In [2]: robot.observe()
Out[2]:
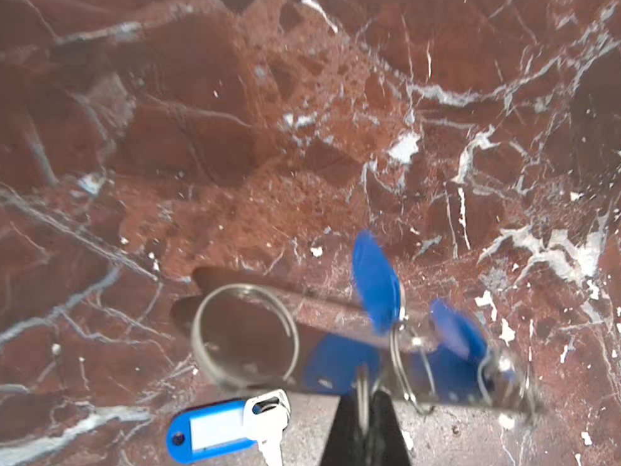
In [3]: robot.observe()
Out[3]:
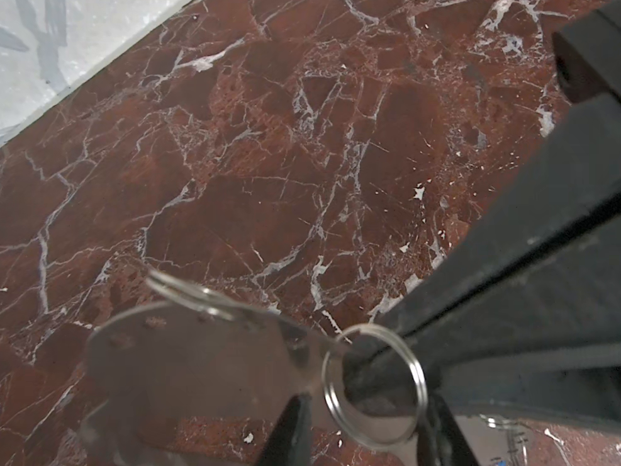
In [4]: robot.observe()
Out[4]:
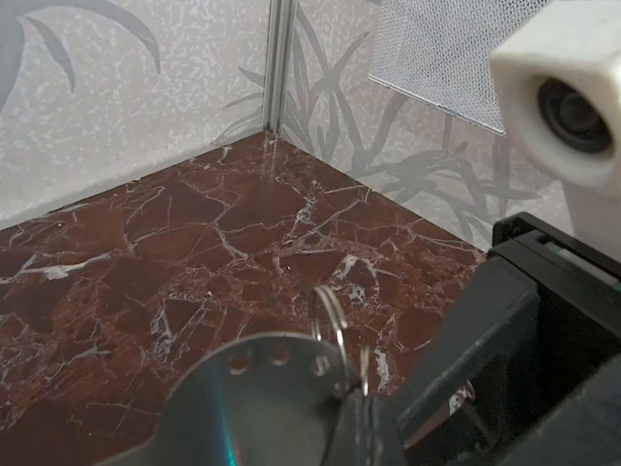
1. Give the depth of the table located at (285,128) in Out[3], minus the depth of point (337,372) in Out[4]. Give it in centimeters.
31.9 cm.
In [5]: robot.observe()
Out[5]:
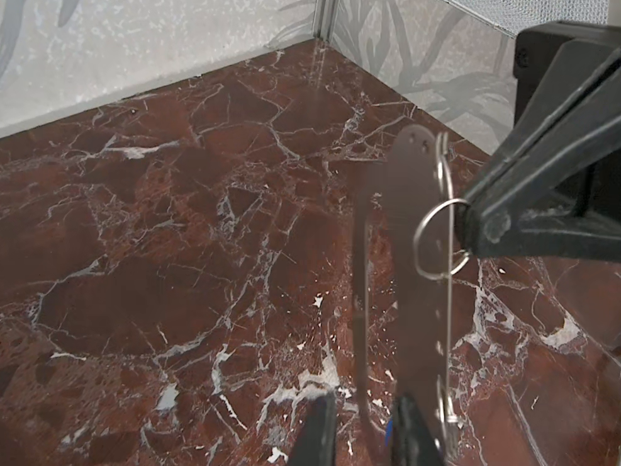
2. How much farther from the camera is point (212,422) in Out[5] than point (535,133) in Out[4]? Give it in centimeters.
29.1 cm.
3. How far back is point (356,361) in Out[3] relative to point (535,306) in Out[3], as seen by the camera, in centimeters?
2.7 cm.
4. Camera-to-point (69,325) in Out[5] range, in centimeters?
41.9 cm.
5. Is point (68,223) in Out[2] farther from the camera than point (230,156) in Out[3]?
No.
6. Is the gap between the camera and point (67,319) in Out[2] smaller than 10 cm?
No.
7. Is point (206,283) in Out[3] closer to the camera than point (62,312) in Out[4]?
Yes.
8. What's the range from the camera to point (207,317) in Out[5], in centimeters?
43.9 cm.
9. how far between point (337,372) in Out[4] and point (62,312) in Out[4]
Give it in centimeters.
46.0 cm.
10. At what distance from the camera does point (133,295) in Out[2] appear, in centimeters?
24.2 cm.
